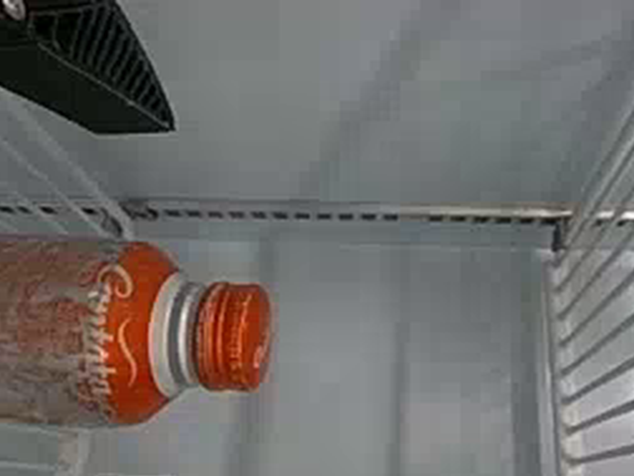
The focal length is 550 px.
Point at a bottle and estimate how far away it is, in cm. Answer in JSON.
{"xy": [74, 333], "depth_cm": 16.2}
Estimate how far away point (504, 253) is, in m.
0.371
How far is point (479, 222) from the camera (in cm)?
34.6
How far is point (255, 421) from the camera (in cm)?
34.4
